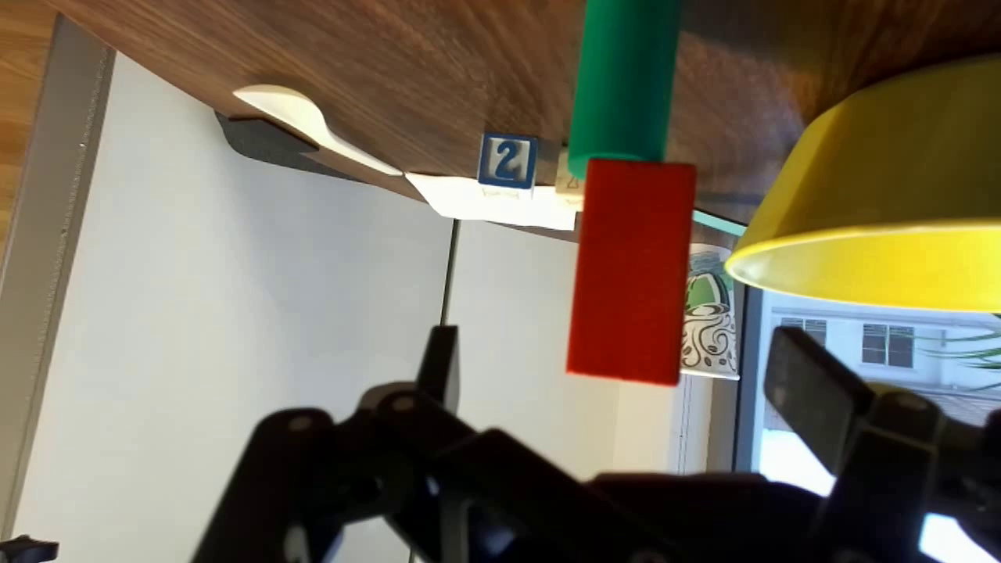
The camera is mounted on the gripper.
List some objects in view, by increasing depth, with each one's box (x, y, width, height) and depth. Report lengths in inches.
red rectangular block: [567, 159, 129, 226], 5.9 in
green cylinder: [569, 0, 111, 178], 6.3 in
yellow bowl: [727, 56, 274, 256], 6.7 in
white plastic spoon: [233, 84, 170, 92], 11.5 in
blue number block: [477, 134, 61, 56], 12.2 in
white patterned paper cup: [680, 243, 59, 136], 19.3 in

